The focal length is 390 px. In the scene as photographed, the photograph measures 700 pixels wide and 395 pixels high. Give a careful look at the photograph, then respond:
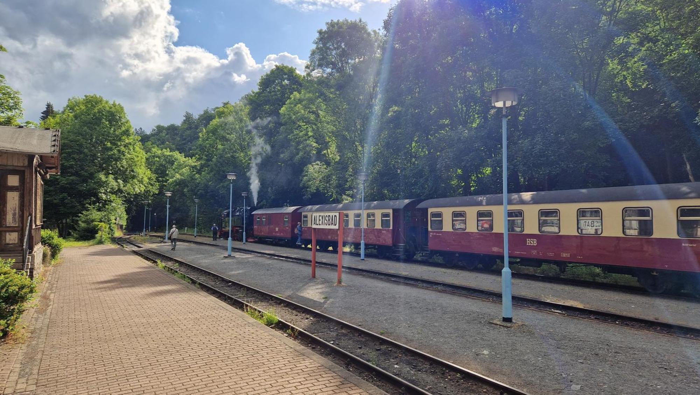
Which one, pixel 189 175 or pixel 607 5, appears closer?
pixel 607 5

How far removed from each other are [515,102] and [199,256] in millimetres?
19763

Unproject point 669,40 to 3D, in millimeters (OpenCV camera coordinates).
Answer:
(14667, -7193, 18062)

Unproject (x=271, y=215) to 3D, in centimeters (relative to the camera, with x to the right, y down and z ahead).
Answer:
(-641, 149, 3225)

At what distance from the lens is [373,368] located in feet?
19.6

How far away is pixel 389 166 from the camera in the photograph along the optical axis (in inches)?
1168

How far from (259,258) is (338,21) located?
2589 cm

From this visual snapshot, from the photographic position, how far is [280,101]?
167 ft

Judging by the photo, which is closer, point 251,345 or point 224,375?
point 224,375

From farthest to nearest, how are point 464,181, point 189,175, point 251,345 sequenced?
point 189,175 > point 464,181 > point 251,345

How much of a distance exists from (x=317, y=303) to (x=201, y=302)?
302 centimetres

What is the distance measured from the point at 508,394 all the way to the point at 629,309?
21.7ft

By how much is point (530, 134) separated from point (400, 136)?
9.25 m

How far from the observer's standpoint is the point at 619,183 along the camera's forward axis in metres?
20.5

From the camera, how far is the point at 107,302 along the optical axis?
396 inches

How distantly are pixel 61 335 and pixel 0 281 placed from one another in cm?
140

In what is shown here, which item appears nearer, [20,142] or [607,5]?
[20,142]

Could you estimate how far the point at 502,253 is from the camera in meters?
15.1

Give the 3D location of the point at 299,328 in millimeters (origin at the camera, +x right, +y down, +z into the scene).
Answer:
(-1054, 2741, 8266)

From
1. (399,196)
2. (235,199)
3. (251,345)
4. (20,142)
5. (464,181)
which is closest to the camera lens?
(251,345)

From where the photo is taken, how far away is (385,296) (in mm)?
11516

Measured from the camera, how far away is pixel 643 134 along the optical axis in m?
19.2

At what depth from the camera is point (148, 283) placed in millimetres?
13109
